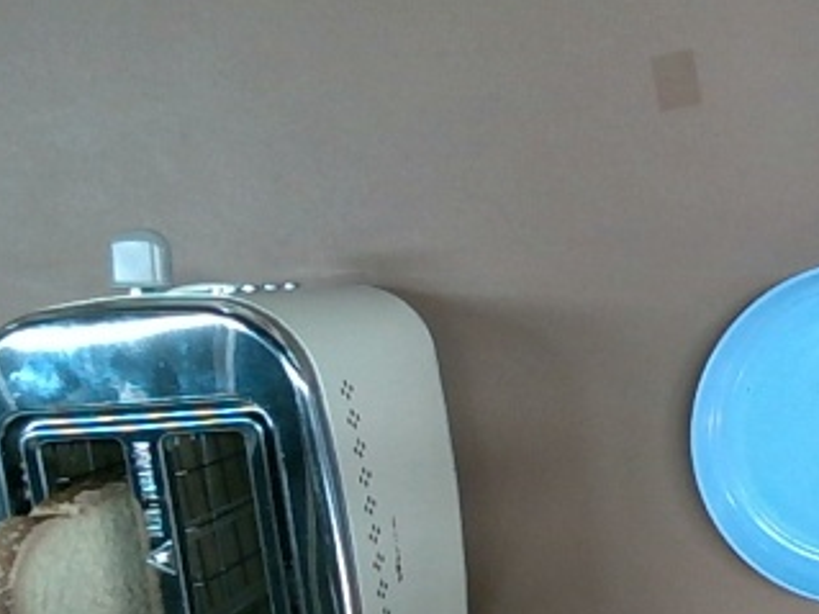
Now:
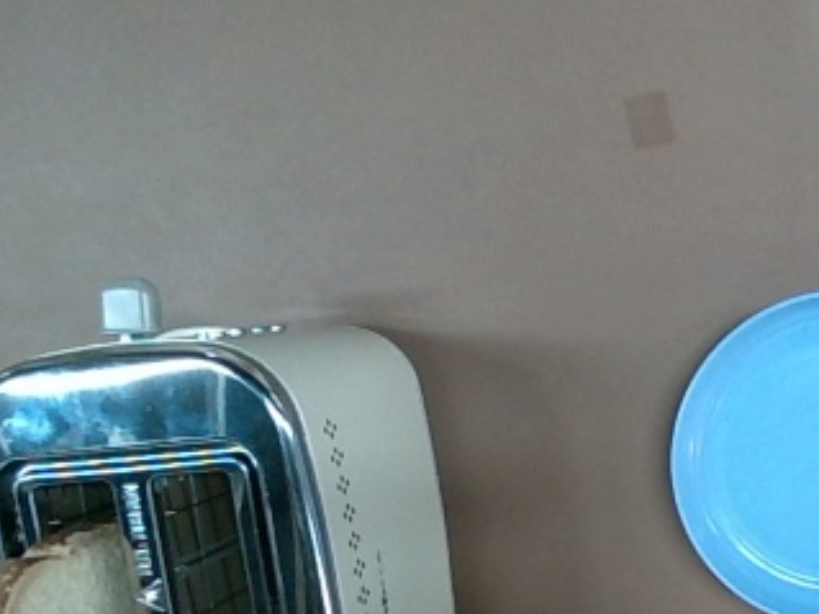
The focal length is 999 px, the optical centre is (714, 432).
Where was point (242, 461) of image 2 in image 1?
[257, 420]
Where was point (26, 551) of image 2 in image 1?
[34, 508]
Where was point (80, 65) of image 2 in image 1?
[89, 10]
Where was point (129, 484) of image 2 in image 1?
[140, 442]
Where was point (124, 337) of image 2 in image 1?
[134, 291]
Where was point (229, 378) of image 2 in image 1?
[245, 335]
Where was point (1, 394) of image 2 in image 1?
[7, 347]
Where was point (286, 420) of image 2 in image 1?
[302, 379]
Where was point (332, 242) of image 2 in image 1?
[347, 200]
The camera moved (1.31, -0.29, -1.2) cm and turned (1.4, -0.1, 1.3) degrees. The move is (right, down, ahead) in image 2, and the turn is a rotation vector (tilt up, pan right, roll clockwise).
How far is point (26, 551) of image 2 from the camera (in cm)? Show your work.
Match in image 1: (34, 508)
Lens distortion: too large to triangulate
Estimated depth ≈ 41.5 cm
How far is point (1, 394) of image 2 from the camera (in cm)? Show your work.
Match in image 1: (7, 347)
Lens distortion: too large to triangulate
Estimated depth ≈ 41.6 cm
